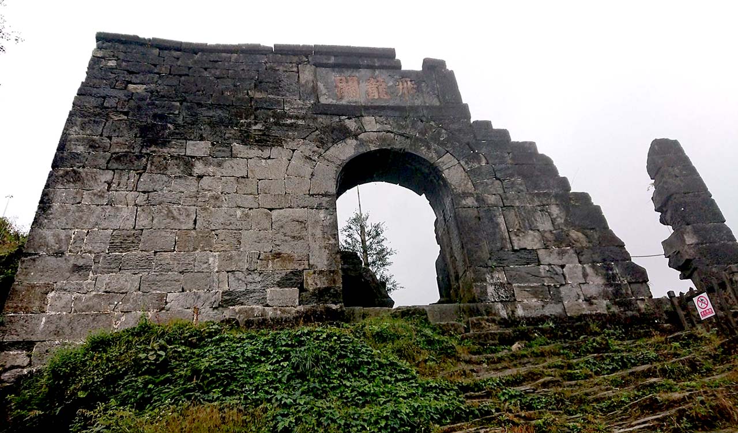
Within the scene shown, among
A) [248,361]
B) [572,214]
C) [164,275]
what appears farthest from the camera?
[572,214]

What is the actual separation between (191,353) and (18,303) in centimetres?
245

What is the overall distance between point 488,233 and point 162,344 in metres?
4.86

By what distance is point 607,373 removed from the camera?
4.83m

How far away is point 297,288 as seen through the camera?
6043mm

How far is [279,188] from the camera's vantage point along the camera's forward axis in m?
6.82

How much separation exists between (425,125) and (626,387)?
5.20 meters

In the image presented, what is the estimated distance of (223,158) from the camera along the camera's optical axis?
6906mm

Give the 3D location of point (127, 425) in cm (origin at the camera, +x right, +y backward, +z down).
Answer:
(-207, -369, 178)

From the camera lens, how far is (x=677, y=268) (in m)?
7.23

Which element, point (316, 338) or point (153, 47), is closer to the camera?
point (316, 338)

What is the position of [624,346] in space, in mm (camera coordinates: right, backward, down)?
(3242, -5461, 1641)

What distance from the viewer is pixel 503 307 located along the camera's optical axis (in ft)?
20.5

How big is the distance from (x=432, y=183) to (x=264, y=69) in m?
3.84

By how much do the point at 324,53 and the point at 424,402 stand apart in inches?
270

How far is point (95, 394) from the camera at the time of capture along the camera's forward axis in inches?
169

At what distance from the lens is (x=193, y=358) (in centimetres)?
471

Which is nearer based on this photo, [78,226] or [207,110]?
[78,226]

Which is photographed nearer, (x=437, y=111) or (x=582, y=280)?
(x=582, y=280)

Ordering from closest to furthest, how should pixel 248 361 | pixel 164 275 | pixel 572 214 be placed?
1. pixel 248 361
2. pixel 164 275
3. pixel 572 214

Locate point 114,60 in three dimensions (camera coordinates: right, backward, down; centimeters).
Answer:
(-456, -772, -279)

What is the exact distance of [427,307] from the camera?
6.39 m

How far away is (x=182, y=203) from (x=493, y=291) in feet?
15.8
